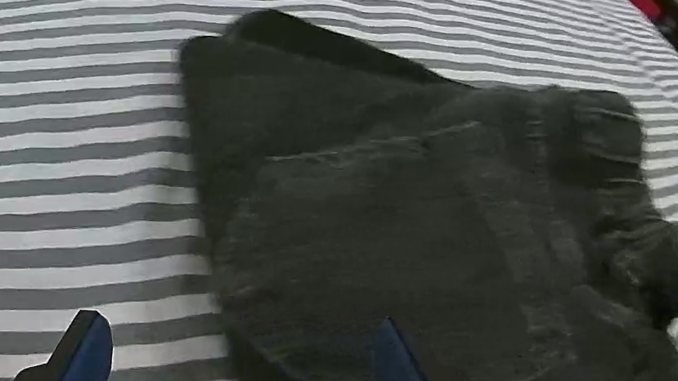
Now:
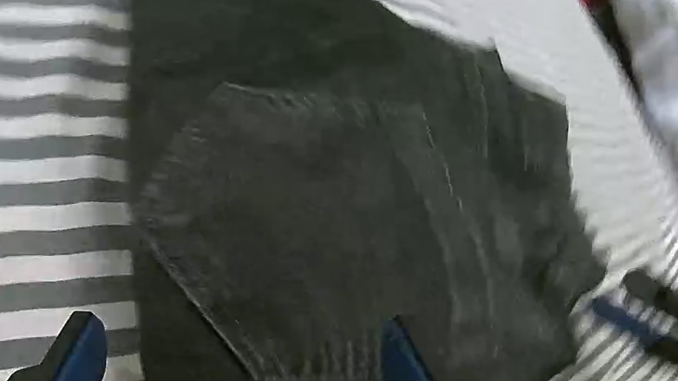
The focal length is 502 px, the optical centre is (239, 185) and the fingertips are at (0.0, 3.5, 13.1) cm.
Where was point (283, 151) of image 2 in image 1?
[335, 204]
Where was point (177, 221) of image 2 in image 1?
[246, 293]
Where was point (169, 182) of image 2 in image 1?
[235, 261]
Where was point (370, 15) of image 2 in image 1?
[418, 80]
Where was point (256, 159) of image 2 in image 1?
[309, 219]
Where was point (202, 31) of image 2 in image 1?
[253, 124]
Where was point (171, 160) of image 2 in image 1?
[231, 241]
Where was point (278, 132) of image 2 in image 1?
[327, 187]
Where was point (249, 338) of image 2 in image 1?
out of view
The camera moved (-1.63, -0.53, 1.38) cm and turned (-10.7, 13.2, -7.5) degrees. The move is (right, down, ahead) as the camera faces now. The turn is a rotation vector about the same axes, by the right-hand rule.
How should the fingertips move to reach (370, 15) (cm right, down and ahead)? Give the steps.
In image 1: (418, 80)
Lens distortion: too large to triangulate
Estimated depth ≈ 24.4 cm
Right of the camera ≈ 6.8 cm
Down from the camera ≈ -8.8 cm
From the fingertips = (right, down, depth) - fingertips = (6.8, -8.8, 24.4) - (0.0, 3.5, 13.1) = (6.8, -12.3, 11.3) cm
Between the fingers? no
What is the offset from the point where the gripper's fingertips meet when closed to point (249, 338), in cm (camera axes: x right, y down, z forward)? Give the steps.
In image 1: out of view, so can't triangulate
Estimated depth ≈ 16.1 cm
Right of the camera ≈ 0.3 cm
Down from the camera ≈ 5.1 cm
From the fingertips = (right, down, depth) - fingertips = (0.3, 5.1, 16.1) - (0.0, 3.5, 13.1) = (0.3, 1.6, 3.0) cm
Between the fingers? no
